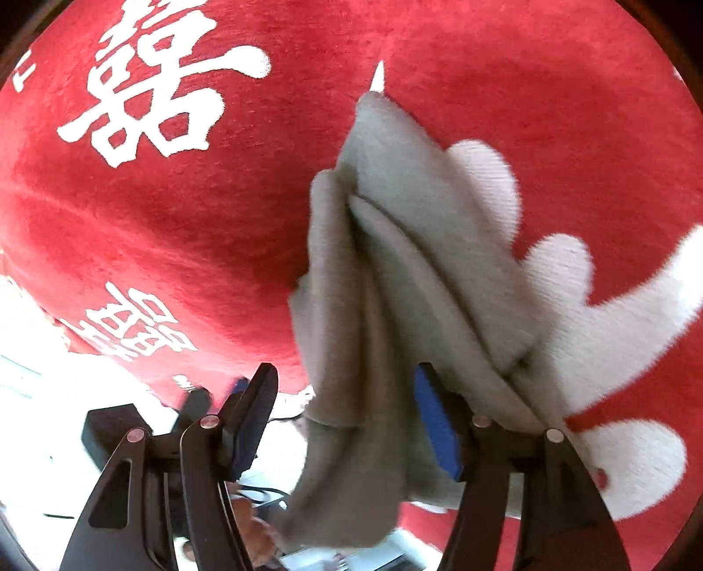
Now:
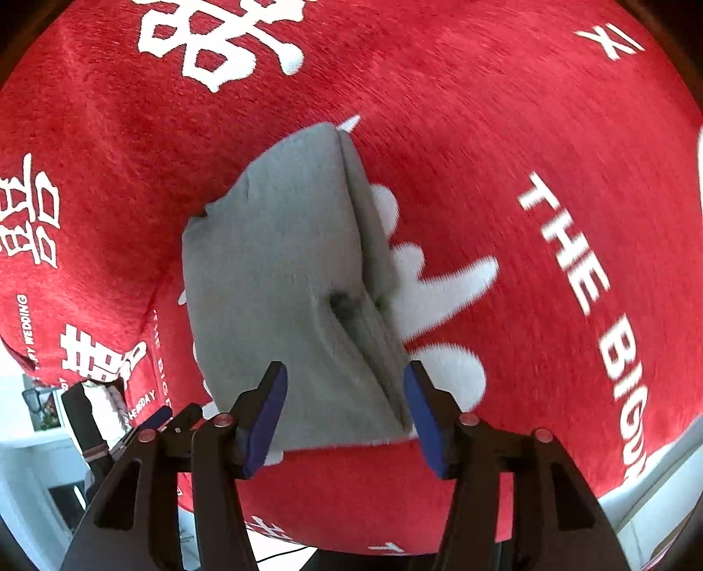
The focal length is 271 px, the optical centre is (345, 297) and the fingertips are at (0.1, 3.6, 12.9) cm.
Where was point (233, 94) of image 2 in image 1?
[227, 136]
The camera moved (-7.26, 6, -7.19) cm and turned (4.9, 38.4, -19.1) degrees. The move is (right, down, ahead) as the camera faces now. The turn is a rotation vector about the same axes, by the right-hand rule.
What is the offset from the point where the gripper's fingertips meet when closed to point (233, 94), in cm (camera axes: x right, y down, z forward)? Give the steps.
Match in image 1: (227, 136)
Lens distortion: too large to triangulate
Depth by eye ≈ 19.3 cm
Right of the camera ≈ -11.1 cm
Down from the camera ≈ -20.0 cm
Offset = (right, down, depth) - fingertips = (-11.1, -20.0, 19.3) - (0.1, 3.6, 12.9) = (-11.2, -23.6, 6.4) cm
Between the fingers? no
